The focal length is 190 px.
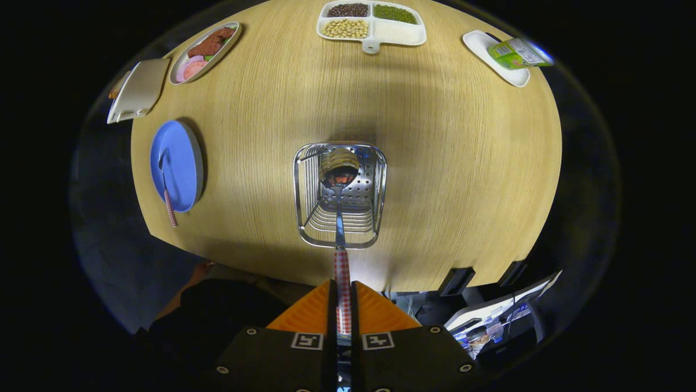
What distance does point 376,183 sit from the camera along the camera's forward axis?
0.239m

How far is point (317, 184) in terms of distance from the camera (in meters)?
0.254

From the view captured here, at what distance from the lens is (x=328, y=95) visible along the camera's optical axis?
21.0cm

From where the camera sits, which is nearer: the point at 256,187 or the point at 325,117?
the point at 325,117

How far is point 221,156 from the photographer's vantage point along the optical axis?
25.9 cm

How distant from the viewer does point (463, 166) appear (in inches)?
8.61

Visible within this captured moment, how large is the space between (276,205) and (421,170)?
21.8cm

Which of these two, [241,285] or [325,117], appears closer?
[325,117]

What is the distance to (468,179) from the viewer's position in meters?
0.224

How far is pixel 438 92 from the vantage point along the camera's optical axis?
0.614ft

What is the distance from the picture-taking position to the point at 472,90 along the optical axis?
0.175m

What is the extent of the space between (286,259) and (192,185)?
0.825 ft

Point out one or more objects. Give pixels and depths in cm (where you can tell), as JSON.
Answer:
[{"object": "round pale wooden table", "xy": [443, 164], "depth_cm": 22.3}, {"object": "round blue plate", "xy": [177, 164]}, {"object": "chrome wire cutlery holder", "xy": [340, 193]}, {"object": "metal spoon", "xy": [342, 223]}, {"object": "red-checked-handled utensil", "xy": [166, 191]}]

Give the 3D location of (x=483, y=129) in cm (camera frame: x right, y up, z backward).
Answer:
(18.5, 10.7, -19.4)

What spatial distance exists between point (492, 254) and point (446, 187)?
0.194 metres

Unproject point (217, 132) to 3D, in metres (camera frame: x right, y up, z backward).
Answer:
(-0.214, 0.126, -0.244)

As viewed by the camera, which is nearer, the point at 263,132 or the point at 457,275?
the point at 263,132

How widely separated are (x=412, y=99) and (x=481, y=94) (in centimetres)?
11.0
